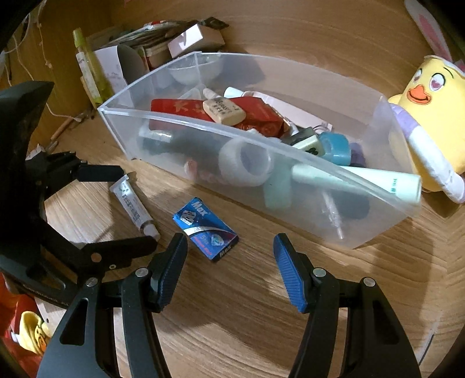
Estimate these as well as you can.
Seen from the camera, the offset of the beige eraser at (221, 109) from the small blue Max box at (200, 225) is 1.5 cm right, 9.6 cm up and 1.0 cm forward.
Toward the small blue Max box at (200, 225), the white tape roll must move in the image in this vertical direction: down.
